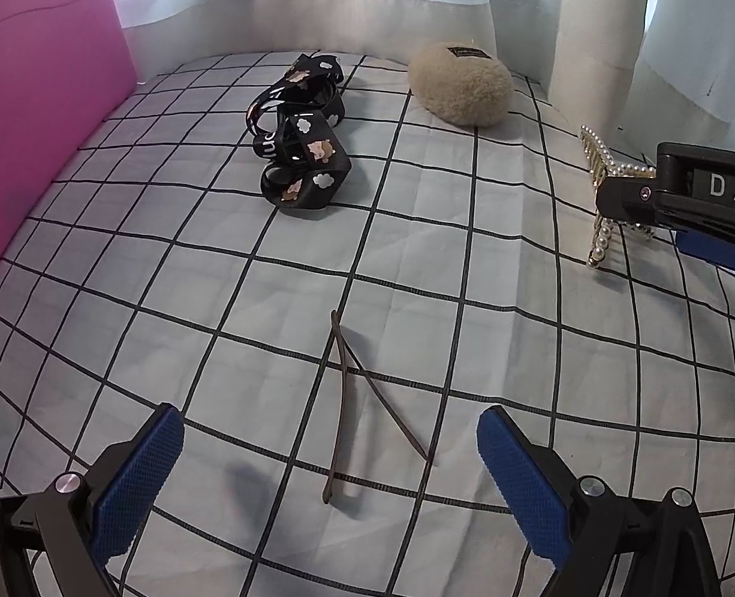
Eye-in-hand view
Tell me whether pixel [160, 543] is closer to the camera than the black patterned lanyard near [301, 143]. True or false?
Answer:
true
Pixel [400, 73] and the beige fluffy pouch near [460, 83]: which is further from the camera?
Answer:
pixel [400, 73]
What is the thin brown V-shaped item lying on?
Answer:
The white cloth with black grid lines
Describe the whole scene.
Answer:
A few small items are spread out on a white cloth with a black grid pattern, with pale curtain-like fabric behind them and a pink surface at the left. Black gripper parts with blue pads reach in from the bottom corners, and another dark gripper part is visible at the right.
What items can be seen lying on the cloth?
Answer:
A black patterned strap, a fuzzy beige object, a pearl-covered hair clip and a thin brown V-shaped item.
